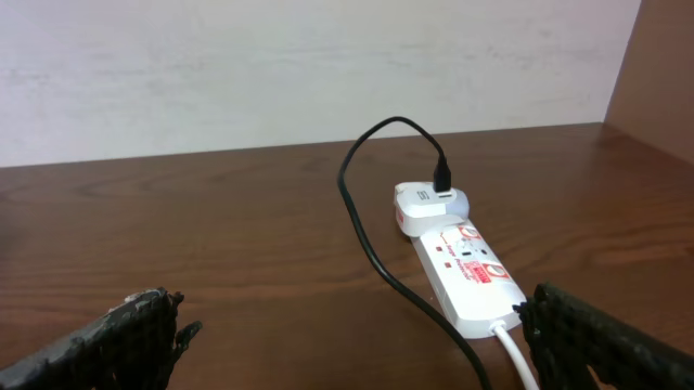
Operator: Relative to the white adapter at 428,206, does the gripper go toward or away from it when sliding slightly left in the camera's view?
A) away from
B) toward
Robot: A)
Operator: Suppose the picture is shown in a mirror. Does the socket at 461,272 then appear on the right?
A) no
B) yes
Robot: A)
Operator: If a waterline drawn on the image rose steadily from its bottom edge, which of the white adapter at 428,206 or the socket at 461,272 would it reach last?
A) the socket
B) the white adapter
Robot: B)
